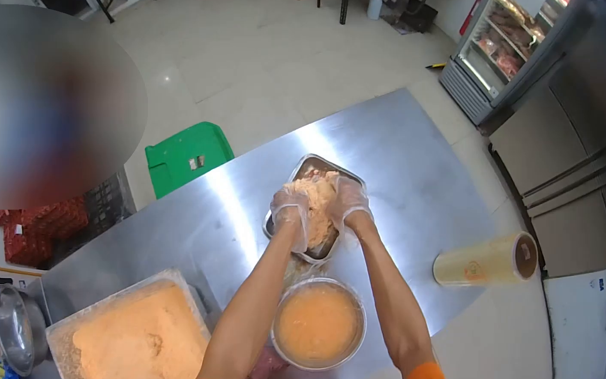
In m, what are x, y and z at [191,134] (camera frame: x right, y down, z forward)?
(-0.495, -0.262, 1.108)

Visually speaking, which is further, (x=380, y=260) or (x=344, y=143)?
(x=344, y=143)

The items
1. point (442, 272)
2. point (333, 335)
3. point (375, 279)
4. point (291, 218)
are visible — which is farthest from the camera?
point (442, 272)

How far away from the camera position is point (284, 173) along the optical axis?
2.442 feet

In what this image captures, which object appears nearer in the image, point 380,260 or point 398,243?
point 380,260

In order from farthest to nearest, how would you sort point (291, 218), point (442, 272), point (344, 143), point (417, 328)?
point (344, 143) > point (442, 272) > point (291, 218) > point (417, 328)

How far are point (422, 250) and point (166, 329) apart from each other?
723 millimetres

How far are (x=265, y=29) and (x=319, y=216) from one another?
2263 mm

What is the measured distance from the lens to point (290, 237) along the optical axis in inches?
18.52

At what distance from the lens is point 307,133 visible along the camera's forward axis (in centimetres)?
79.4

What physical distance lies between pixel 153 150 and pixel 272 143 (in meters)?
0.671

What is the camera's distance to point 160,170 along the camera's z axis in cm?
104.0

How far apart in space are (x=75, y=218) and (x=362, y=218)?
1829 mm

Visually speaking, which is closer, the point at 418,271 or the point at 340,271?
the point at 340,271

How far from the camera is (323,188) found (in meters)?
0.646

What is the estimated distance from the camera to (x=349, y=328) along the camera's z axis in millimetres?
551

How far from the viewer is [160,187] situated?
102.3cm

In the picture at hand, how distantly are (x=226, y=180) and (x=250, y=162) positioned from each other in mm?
87

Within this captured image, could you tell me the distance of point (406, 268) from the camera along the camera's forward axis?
664 mm

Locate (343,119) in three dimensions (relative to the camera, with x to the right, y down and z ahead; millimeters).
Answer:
(133, -225, 821)

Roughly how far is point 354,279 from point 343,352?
0.580 ft

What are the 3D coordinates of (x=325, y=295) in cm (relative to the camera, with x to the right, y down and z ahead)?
(5.5, 23.7, 56.1)

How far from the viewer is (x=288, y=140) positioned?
2.576 feet
